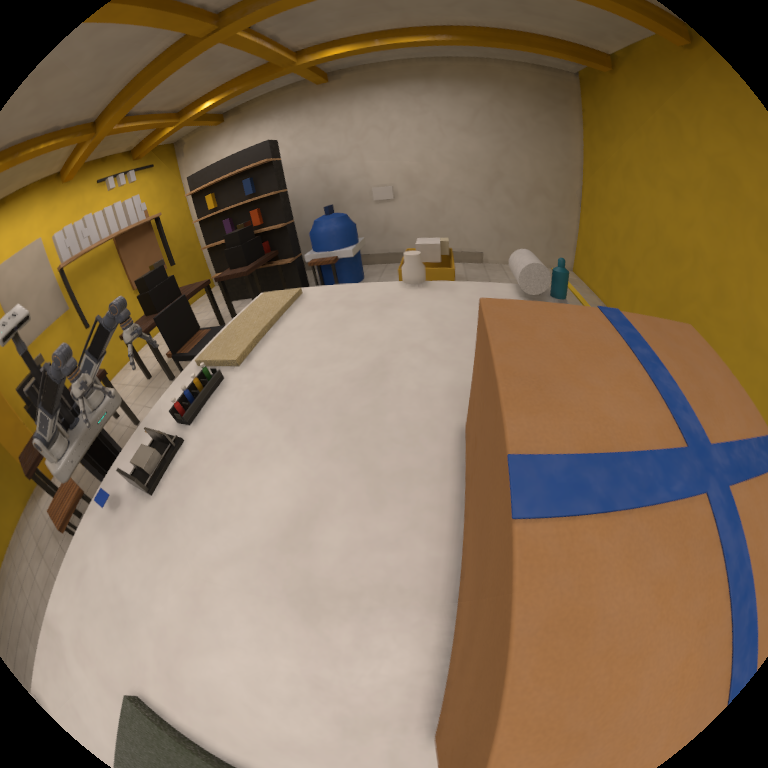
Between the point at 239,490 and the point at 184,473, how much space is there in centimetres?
25.5

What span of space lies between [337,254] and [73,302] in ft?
12.33

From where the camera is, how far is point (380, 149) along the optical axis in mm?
3036

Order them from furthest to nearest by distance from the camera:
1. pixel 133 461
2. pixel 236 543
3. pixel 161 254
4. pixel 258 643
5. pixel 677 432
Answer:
pixel 161 254
pixel 133 461
pixel 236 543
pixel 258 643
pixel 677 432

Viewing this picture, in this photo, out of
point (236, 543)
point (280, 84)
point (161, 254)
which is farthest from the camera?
point (161, 254)

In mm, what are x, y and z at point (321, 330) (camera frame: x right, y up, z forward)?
(-294, 252, 1298)

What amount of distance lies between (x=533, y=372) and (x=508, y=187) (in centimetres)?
418.4

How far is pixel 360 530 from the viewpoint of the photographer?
1.956 ft

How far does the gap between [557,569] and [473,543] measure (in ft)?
0.84

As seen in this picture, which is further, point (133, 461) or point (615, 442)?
point (133, 461)

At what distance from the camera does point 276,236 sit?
3.22 m

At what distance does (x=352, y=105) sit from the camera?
258.1cm

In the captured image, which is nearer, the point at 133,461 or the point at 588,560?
the point at 588,560

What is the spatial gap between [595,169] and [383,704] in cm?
482.9

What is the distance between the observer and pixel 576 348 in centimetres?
37.3

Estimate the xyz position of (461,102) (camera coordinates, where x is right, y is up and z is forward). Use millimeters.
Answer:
(1033, 3752, 2345)

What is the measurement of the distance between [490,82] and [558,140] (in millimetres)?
1231

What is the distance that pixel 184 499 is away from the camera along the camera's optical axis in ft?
2.21

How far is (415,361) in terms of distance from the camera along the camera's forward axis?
104.0 cm

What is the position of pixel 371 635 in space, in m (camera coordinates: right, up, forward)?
(-0.025, -0.501, 0.409)

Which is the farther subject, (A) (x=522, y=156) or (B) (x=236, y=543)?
(A) (x=522, y=156)

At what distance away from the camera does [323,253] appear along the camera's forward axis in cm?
329.0

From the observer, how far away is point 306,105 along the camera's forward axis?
8.509 feet
